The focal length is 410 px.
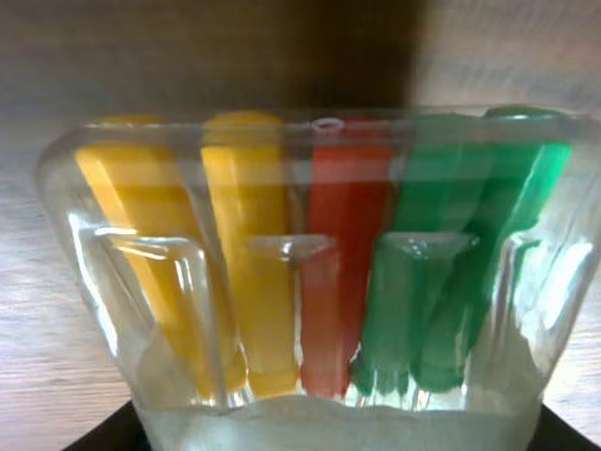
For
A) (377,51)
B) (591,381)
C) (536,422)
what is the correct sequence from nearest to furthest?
1. (536,422)
2. (377,51)
3. (591,381)

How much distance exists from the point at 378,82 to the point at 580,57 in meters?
0.043

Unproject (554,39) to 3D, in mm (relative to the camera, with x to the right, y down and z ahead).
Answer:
(52, -38, 79)

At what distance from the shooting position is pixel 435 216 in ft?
0.186

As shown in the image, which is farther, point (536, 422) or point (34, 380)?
point (34, 380)

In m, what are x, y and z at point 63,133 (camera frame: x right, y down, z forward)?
(-0.054, -0.021, 0.096)

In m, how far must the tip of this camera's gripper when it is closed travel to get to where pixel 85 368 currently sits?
0.088

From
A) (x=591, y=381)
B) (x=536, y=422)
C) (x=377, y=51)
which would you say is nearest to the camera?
(x=536, y=422)

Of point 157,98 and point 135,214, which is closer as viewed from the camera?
point 135,214

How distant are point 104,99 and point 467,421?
0.094 metres

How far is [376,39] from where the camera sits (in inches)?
3.21

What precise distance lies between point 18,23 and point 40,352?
97 mm

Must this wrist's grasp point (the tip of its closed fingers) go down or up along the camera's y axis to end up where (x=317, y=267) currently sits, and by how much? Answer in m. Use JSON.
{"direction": "up", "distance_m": 0.028}

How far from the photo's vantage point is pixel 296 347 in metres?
0.063

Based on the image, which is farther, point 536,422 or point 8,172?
point 8,172

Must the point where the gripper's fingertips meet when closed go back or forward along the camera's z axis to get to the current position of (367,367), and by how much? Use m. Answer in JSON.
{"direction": "back", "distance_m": 0.033}

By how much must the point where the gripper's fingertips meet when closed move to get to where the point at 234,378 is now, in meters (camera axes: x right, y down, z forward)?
(-0.018, -0.010, -0.030)

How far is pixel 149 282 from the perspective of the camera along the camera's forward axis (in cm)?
6.6

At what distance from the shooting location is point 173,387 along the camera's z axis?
0.219 ft

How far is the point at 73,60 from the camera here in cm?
8.8

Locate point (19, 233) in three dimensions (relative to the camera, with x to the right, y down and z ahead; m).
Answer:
(-0.073, 0.002, 0.111)

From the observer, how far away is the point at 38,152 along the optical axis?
9.9 centimetres

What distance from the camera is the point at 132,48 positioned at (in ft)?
0.281

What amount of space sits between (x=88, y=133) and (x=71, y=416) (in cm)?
11.0

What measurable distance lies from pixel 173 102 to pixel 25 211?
0.050m

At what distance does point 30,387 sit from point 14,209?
7.1 cm

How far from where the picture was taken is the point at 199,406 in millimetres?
66
